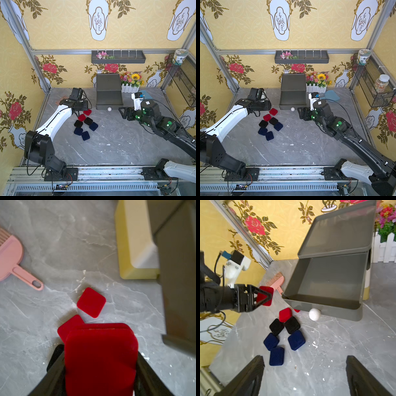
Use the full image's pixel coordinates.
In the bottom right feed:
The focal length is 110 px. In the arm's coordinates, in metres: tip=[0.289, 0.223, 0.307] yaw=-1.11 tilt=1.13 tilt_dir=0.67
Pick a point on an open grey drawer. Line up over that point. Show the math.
Open grey drawer: at (337, 313)
Spot straight below the gripper: (344, 377)
Gap right in the picture ≈ 0.026 m (measured parallel to the ground, though from here the point appears left of the landing spot)
Gap up in the picture ≈ 0.100 m
Picture right, in the arm's axes = (cos(yaw), sin(yaw)) = (cos(-1.11), sin(-1.11)) = (0.445, -0.896)
Picture up, in the arm's axes = (-sin(yaw), cos(yaw)) = (0.896, 0.445)
Move = gap right * picture right + gap up * picture up = 0.026 * (0.445, -0.896) + 0.100 * (0.896, 0.445) = (0.101, 0.021) m
New position = tip + move = (0.289, 0.223) + (0.101, 0.021) = (0.390, 0.244) m
Length of the move = sqrt(0.101^2 + 0.021^2) = 0.103 m
Lined up to begin with (within 0.02 m)? 0.103 >= 0.02, so no
